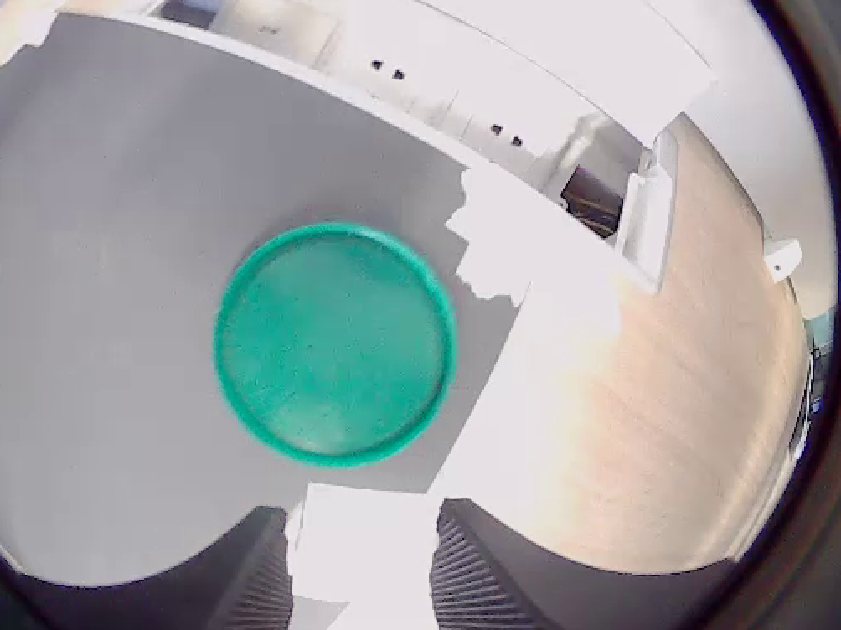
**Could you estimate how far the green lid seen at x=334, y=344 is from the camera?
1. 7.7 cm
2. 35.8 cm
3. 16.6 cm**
3

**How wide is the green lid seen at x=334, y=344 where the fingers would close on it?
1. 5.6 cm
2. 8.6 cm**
2

